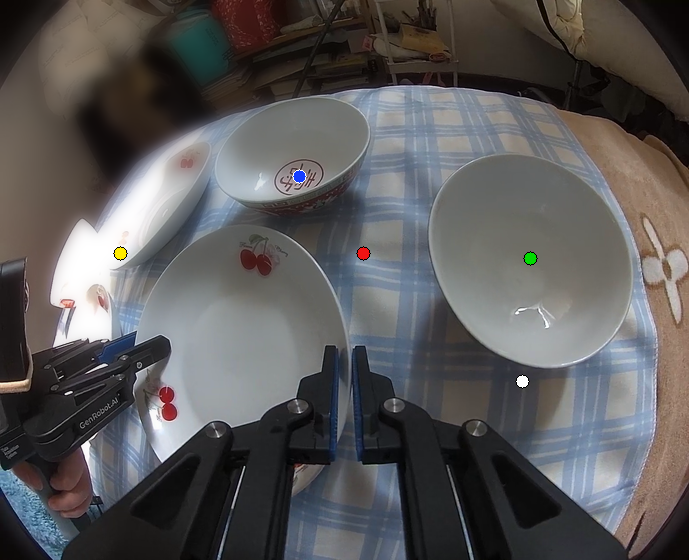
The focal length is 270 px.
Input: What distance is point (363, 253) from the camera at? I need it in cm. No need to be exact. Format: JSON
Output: {"result_cm": 17}
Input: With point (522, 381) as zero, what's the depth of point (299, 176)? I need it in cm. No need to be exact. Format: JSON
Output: {"result_cm": 9}
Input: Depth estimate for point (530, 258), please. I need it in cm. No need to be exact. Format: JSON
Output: {"result_cm": 13}
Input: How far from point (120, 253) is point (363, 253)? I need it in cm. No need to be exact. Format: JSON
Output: {"result_cm": 30}
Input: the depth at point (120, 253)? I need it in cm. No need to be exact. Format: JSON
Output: {"result_cm": 24}
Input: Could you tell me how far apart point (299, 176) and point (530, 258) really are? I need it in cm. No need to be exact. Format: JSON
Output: {"result_cm": 18}
